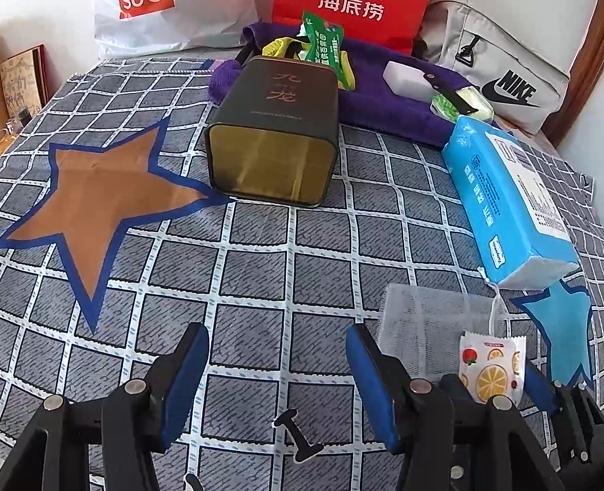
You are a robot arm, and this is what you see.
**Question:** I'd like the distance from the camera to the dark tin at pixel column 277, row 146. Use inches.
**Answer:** roughly 6.6 in

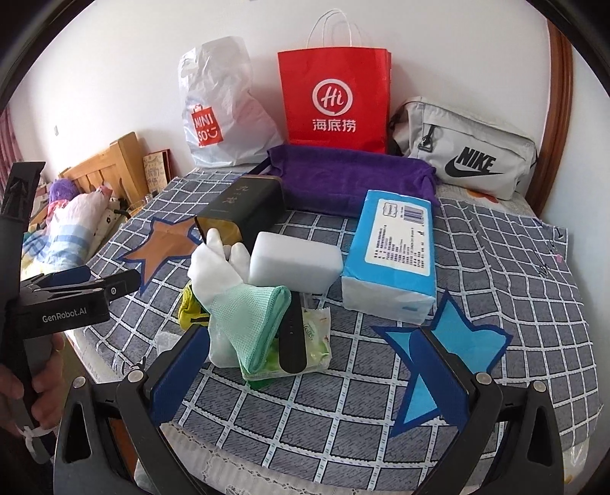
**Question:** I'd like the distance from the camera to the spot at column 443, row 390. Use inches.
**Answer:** roughly 2.7 in

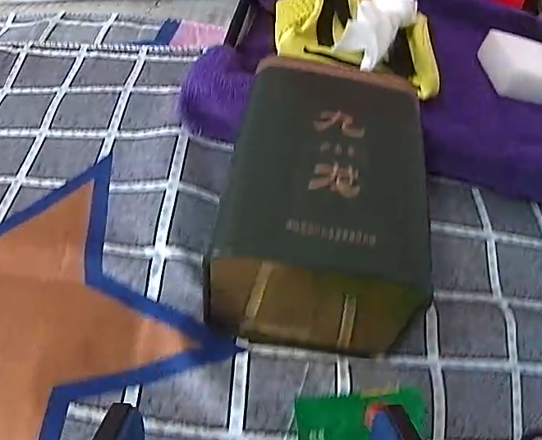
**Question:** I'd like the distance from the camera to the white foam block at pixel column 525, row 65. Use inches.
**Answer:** roughly 12.9 in

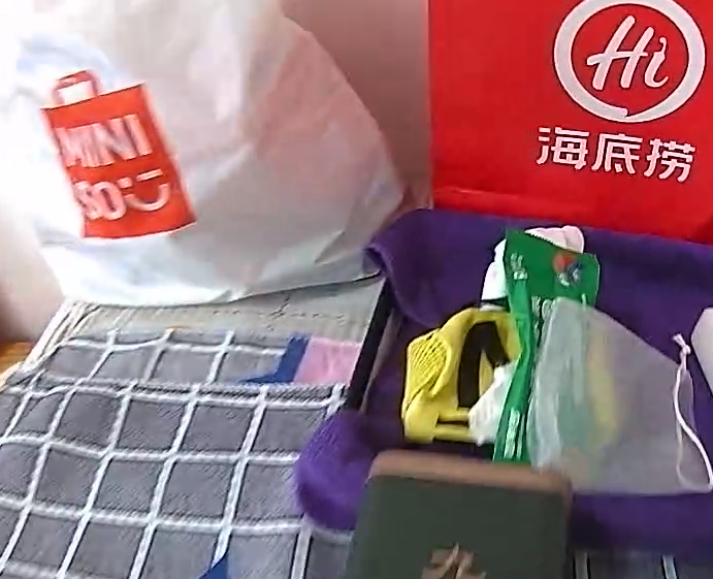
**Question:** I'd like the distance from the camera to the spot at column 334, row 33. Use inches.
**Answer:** roughly 17.8 in

